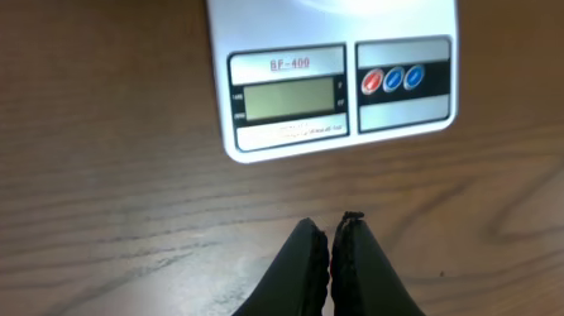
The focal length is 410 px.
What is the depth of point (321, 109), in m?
0.240
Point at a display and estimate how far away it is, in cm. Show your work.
Location: (297, 97)
Edges: (245, 104), (333, 93)
Span in the image = sqrt((333 - 245)^2 + (104 - 93)^2) = 89 px
Actual span: about 5.1 cm
Distance from the camera = focal length * actual span / span in the image = 410 * 5.1 / 89 = 23.5 cm
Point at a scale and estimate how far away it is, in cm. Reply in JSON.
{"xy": [337, 37], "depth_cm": 23.6}
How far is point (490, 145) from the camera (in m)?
0.307
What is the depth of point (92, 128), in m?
0.214
